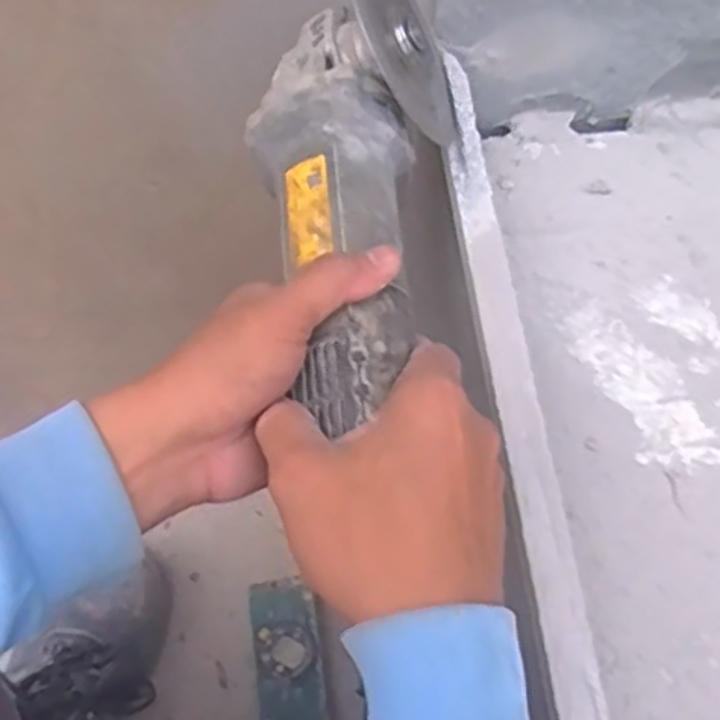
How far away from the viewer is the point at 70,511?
1.004 ft

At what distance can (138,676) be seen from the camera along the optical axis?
0.706 meters

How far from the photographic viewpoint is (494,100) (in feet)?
1.702

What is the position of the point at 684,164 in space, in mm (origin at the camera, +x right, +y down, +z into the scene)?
(192, -116, 515)

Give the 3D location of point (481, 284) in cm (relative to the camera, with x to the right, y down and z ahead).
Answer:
(5.8, -3.7, 41.7)

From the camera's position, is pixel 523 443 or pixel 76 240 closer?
pixel 523 443

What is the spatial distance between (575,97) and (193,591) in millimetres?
539

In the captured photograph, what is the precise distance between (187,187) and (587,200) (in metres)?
0.277

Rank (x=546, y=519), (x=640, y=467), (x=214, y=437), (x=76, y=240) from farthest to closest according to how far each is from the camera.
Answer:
(x=76, y=240) > (x=640, y=467) > (x=546, y=519) > (x=214, y=437)

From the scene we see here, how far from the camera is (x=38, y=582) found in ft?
0.988

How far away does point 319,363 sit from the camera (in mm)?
354

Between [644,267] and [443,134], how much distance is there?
5.38 inches

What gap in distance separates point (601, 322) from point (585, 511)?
0.107 m

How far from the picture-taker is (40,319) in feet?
2.222

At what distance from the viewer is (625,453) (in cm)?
43.6

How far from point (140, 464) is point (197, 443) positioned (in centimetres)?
2.3

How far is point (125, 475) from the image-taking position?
0.322 meters

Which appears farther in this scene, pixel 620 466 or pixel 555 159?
pixel 555 159

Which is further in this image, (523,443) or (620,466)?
(620,466)

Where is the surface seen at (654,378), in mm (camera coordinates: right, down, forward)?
(154, 10, 455)

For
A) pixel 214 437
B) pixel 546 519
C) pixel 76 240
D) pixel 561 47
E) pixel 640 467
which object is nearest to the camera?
pixel 214 437

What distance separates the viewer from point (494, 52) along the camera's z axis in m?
0.481

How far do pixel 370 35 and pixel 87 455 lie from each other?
9.41 inches
